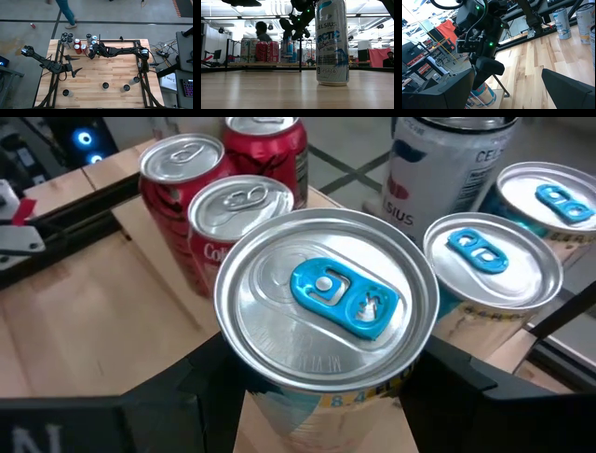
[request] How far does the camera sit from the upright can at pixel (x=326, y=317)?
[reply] 6.5 cm
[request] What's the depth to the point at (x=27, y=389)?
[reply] 27.6 cm
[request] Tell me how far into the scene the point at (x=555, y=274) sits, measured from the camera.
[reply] 11.5 cm
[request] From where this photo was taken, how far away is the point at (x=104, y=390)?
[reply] 27.2 cm
